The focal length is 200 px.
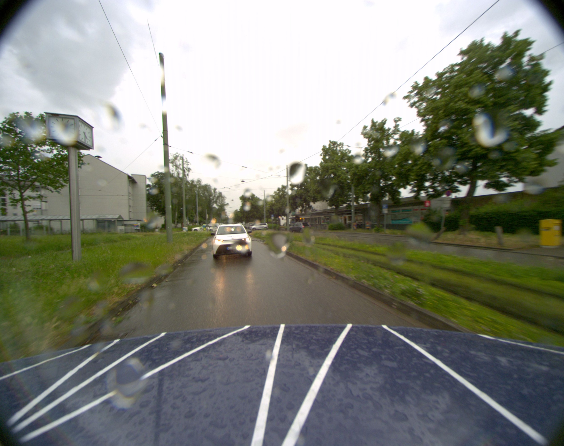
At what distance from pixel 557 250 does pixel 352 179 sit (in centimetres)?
1399

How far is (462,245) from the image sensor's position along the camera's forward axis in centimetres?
1134

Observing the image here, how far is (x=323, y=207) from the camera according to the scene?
4446 cm

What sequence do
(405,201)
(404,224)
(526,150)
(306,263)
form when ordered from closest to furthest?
1. (306,263)
2. (526,150)
3. (405,201)
4. (404,224)

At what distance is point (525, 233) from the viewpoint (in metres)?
14.0

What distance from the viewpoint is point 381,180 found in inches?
830

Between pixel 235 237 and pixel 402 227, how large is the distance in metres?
23.4

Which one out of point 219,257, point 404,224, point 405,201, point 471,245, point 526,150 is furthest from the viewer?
point 404,224

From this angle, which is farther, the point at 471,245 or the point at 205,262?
the point at 471,245

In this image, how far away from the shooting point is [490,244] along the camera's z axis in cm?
1112

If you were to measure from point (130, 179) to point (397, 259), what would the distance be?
4879cm

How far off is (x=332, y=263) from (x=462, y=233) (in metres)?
12.3

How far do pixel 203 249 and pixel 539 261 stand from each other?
15.6 metres

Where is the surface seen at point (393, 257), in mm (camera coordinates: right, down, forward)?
(4421, 1297, 7910)

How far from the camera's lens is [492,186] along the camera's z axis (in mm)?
14214

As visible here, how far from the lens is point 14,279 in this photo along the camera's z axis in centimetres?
436

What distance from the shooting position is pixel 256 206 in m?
73.4

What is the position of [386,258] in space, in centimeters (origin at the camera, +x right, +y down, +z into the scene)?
(413, 134, 794)

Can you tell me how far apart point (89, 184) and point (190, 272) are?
44850 mm

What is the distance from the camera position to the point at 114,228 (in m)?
31.5

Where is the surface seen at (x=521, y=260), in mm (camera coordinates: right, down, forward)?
(9058, 1345, 7537)

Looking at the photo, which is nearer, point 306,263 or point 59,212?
point 306,263

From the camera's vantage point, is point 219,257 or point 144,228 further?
point 144,228
